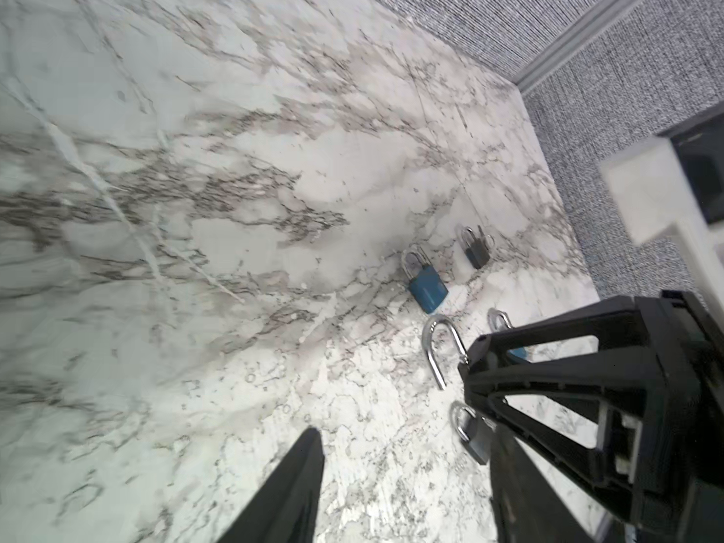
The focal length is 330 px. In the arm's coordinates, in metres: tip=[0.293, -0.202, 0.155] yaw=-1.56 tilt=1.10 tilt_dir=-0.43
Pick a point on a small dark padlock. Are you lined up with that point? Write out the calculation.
Small dark padlock: pixel (473, 243)
Going straight down, the gripper lands at: (242, 444)
Error right in the image ≈ 0.230 m
Error up in the image ≈ 0.206 m
Image right, in the arm's axes = (cos(yaw), sin(yaw)) = (cos(-1.56), sin(-1.56)) = (0.011, -1.000)
Image up, in the arm's axes = (-sin(yaw), cos(yaw)) = (1.000, 0.011)
Move = error right × image right + error up × image up = 0.230 × (0.011, -1.000) + 0.206 × (1.000, 0.011) = (0.209, -0.228) m
New position = tip + move = (0.293, -0.202) + (0.209, -0.228) = (0.502, -0.430) m
Distance to move = √(0.209² + (-0.228)²) = 0.309 m
Lined up (within 0.02 m)? 0.309 ≥ 0.02, so no
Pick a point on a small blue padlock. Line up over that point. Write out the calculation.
Small blue padlock: pixel (427, 288)
Going straight down, the gripper lands at: (242, 444)
Error right in the image ≈ 0.143 m
Error up in the image ≈ 0.124 m
Image right, in the arm's axes = (cos(yaw), sin(yaw)) = (cos(-1.56), sin(-1.56)) = (0.011, -1.000)
Image up, in the arm's axes = (-sin(yaw), cos(yaw)) = (1.000, 0.011)
Move = error right × image right + error up × image up = 0.143 × (0.011, -1.000) + 0.124 × (1.000, 0.011) = (0.126, -0.142) m
New position = tip + move = (0.293, -0.202) + (0.126, -0.142) = (0.419, -0.344) m
Distance to move = √(0.126² + (-0.142)²) = 0.190 m
Lined up before the move (within 0.02 m)? 0.190 ≥ 0.02, so no
